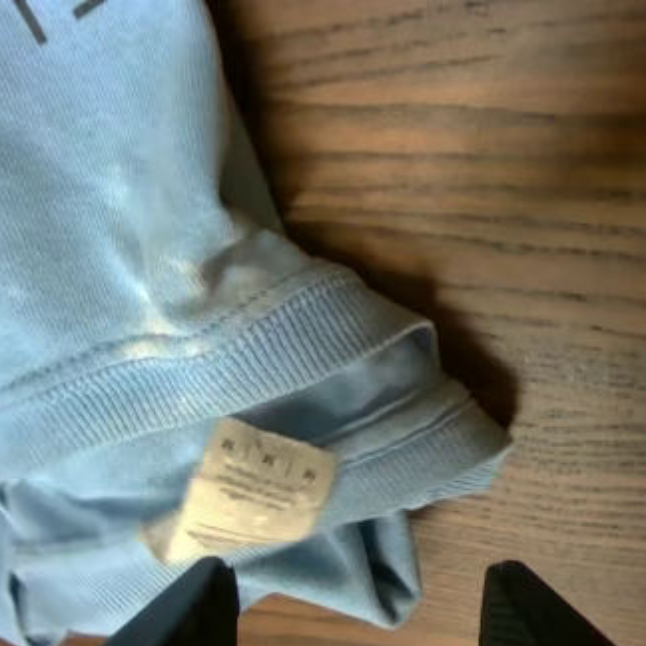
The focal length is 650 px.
**How far forward until the jaws are level with the white label seen at (264, 477)? (Unit: cm) Digits only.**
5.3

**The white label seen at (264, 477) sideways from the fingers: how far? (Unit: cm)**
left by 2.2

